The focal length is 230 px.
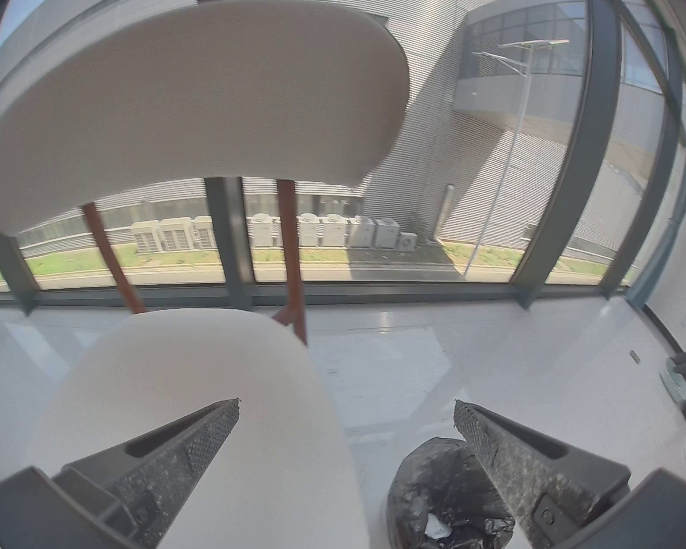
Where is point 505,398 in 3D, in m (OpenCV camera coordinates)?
(0.574, 0.422, 0.618)

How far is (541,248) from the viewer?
34.85 inches

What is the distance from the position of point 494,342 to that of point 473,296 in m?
0.249

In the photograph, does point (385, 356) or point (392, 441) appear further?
point (385, 356)

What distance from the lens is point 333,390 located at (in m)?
0.609

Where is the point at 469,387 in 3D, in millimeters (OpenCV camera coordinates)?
(433, 375, 651)

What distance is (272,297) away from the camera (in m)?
0.801

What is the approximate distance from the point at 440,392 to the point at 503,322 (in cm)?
56.5

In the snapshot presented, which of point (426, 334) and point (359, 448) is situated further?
point (426, 334)

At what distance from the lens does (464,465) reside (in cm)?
29.7

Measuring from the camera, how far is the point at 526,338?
856mm

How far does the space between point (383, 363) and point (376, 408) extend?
0.160 m

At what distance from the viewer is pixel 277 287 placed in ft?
2.659

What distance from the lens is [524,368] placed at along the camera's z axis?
2.371 ft

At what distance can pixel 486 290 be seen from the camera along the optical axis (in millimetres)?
1009

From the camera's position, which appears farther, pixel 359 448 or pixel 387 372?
pixel 387 372

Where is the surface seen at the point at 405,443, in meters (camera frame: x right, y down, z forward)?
(0.171, 0.449, 0.499)

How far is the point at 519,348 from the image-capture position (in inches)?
31.82

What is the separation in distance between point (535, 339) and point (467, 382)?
1.755ft

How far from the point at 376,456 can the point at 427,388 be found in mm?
272

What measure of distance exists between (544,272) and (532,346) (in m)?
0.357
